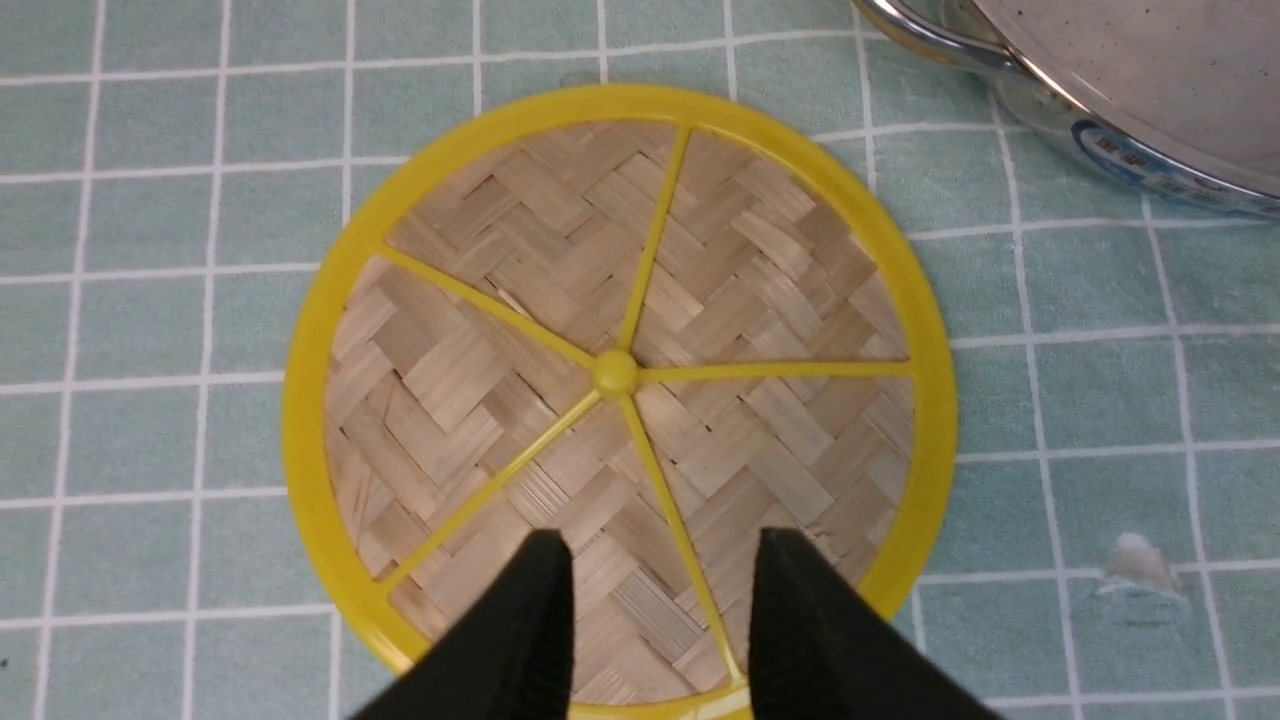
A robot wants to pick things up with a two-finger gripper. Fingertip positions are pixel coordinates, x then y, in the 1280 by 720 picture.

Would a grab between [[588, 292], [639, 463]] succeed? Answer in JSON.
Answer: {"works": true}

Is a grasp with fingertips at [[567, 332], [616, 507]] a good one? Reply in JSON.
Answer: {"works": false, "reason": "slips"}

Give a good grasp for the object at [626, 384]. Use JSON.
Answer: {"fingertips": [[530, 408], [695, 344]]}

